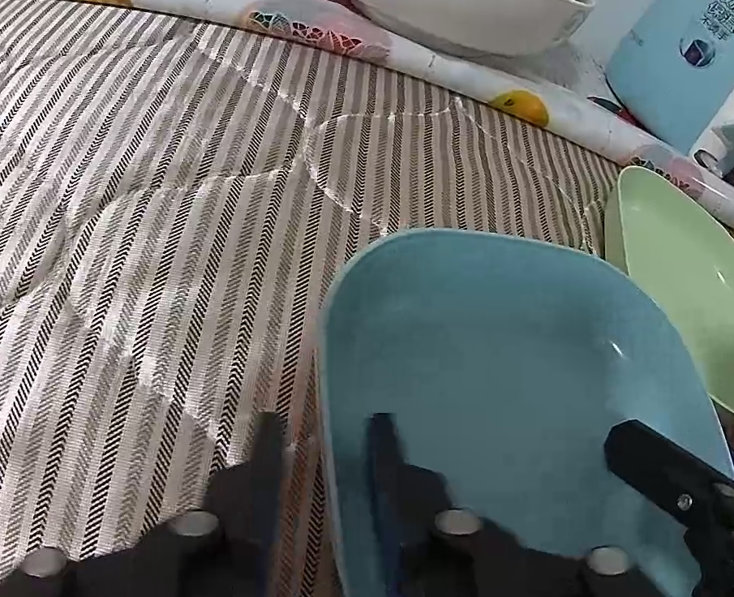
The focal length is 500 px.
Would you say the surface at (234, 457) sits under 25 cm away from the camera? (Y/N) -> Y
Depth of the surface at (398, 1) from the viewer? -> ~22.8 cm
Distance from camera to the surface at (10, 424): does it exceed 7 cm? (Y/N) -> Y
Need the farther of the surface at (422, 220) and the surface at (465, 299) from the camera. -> the surface at (422, 220)
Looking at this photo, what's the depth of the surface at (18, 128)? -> ~16.3 cm
